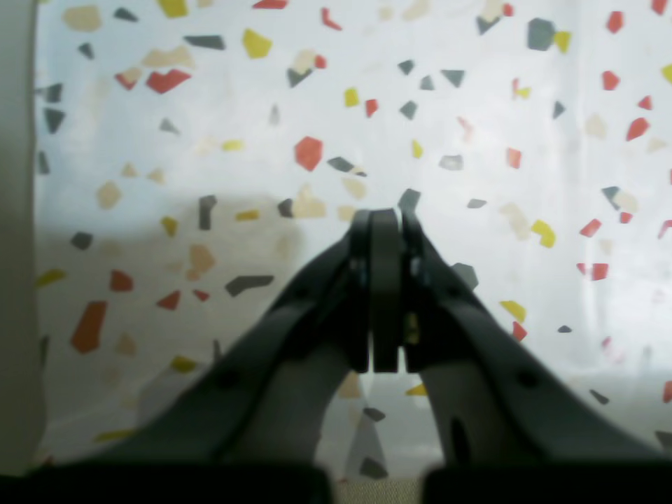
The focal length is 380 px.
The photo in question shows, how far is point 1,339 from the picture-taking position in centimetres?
17.0

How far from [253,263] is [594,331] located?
0.15m

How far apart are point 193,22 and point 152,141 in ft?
0.17

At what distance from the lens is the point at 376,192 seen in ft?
0.53

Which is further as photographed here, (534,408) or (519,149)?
(519,149)

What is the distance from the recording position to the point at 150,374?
0.532 feet

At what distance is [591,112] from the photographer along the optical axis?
0.15m

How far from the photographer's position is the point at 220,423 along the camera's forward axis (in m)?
0.06

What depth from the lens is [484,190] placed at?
15.7 centimetres

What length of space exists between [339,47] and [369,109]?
2.9 centimetres

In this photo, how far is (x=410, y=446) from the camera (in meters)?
0.15

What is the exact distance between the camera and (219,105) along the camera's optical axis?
6.54 inches

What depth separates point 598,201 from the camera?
6.01 inches

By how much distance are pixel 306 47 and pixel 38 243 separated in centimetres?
13.3

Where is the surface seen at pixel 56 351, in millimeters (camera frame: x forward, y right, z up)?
(161, -108, -39)

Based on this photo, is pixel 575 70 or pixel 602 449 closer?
pixel 602 449

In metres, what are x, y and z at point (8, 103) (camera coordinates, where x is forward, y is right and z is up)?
(0.171, -0.133, 0.061)

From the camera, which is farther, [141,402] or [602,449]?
[141,402]

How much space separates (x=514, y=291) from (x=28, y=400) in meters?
0.21

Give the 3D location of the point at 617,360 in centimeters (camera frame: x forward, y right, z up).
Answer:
(14.9, 12.1, -4.7)

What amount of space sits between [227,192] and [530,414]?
0.468 feet
